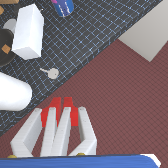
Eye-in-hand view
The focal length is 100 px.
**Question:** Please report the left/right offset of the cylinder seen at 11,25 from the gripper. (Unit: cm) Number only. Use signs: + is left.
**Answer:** +17.9

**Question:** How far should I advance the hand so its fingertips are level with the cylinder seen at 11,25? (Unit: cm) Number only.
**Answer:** 25.5

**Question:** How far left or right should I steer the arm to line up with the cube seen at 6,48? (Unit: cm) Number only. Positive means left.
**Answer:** +18.2

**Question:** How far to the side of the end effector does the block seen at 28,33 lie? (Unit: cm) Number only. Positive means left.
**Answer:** +9.4

